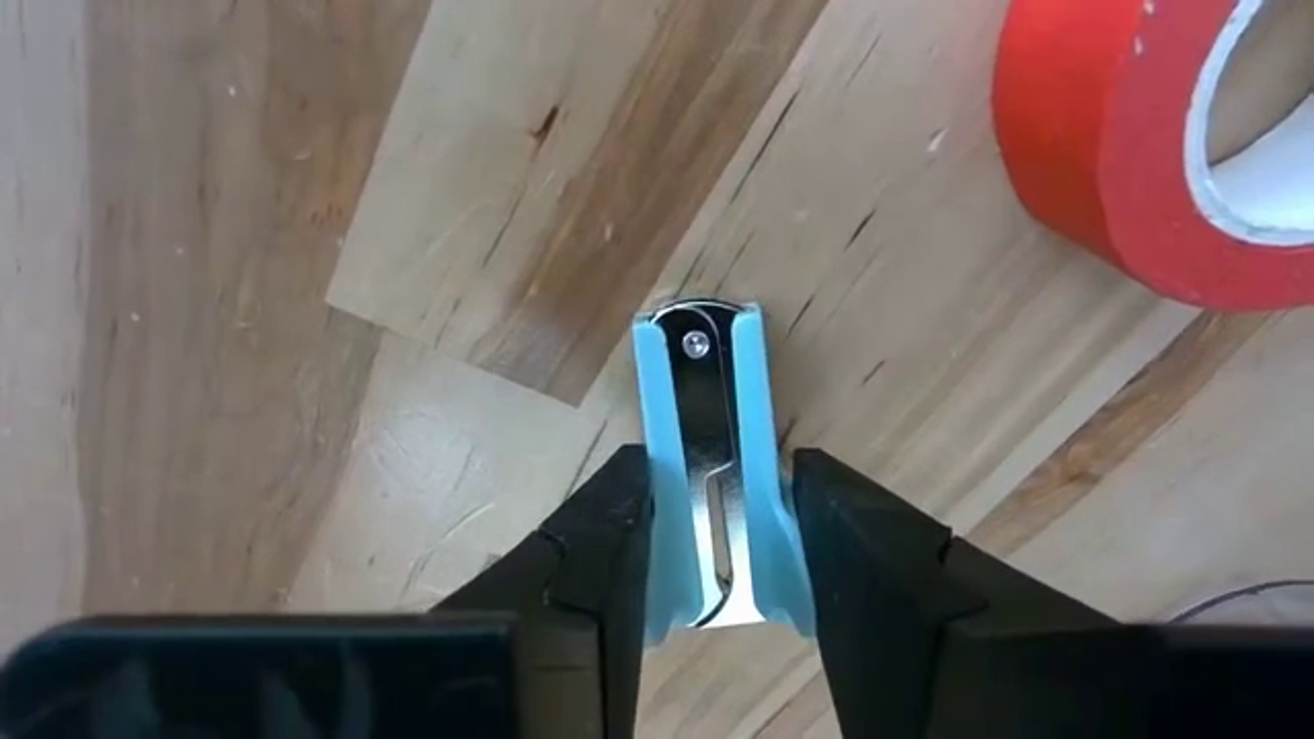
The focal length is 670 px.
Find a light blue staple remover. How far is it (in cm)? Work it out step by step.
Pixel: (727, 567)
Opposite edges: (712, 301), (729, 625)
Size in pixels = sqrt((729 - 712)^2 + (625 - 301)^2) = 324 px
True size: about 5.7 cm
Distance from the camera = focal length * true size / size in pixels = 670 * 5.7 / 324 = 11.8 cm
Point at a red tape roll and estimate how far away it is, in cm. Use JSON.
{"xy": [1111, 62], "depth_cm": 7.2}
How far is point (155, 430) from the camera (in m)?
0.12
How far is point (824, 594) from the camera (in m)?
0.09
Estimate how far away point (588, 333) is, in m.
0.11
